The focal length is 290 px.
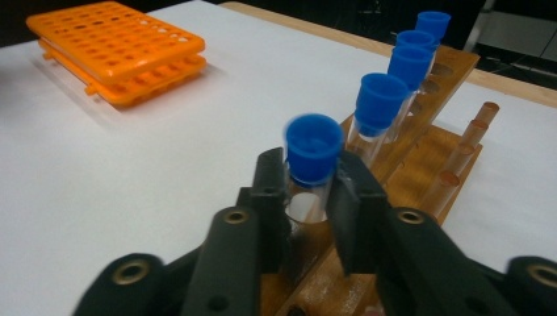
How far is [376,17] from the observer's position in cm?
175.1

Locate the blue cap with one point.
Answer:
[314,149]

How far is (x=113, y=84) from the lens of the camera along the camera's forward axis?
0.280 m

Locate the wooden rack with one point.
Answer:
(421, 138)

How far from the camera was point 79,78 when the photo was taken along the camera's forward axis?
351 mm

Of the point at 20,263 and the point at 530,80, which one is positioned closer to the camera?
the point at 20,263

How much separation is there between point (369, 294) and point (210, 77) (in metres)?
0.307

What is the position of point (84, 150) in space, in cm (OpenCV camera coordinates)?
(-17.8, -0.6, 26.1)

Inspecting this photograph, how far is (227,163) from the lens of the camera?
0.249 meters

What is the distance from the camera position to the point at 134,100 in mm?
325

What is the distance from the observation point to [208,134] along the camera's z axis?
0.279m

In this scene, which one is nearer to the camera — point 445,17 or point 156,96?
point 445,17

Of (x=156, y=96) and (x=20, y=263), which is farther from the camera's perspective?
(x=156, y=96)

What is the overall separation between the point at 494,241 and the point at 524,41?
159.4 centimetres

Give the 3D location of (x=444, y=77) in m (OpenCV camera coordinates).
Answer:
(0.111, -0.053, 0.188)

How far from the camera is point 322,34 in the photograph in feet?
1.707

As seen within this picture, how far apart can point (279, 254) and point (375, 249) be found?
0.026m

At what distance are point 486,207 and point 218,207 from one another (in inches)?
7.95

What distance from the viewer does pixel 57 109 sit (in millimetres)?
311
